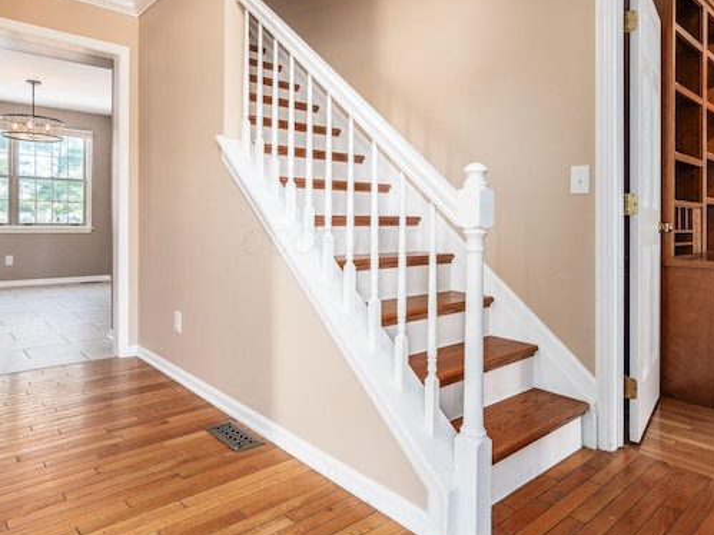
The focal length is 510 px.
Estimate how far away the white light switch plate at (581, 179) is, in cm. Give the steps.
Opposite edges: (579, 165), (579, 194)
Physical span ≈ 12.2 cm
Span in the image = 194 - 165 = 29 px
Distance from the camera = focal length · physical span / span in the image = 510 · 12.2 / 29 = 214.6 cm
